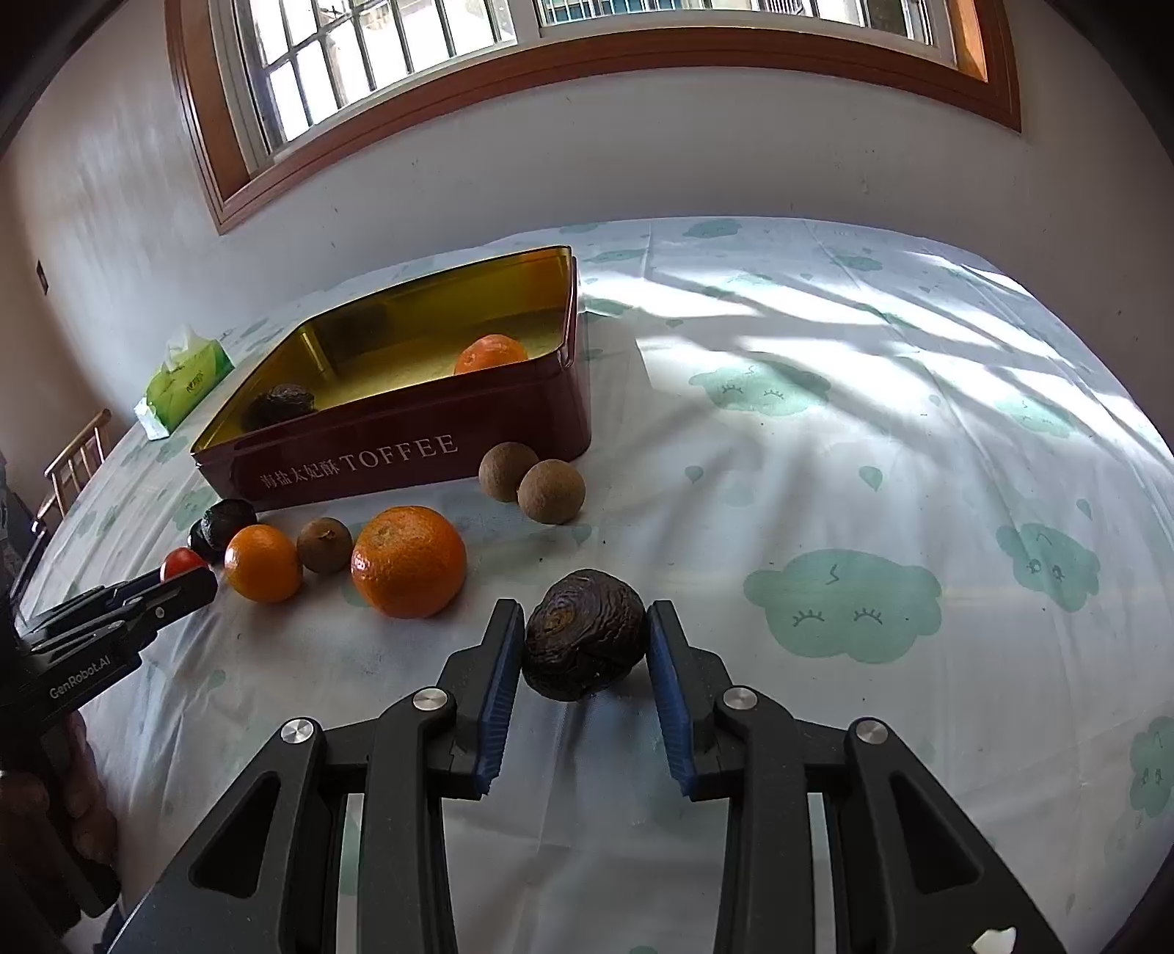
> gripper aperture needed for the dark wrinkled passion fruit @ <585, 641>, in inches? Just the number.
1.4
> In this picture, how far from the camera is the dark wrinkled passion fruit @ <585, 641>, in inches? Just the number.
4.2
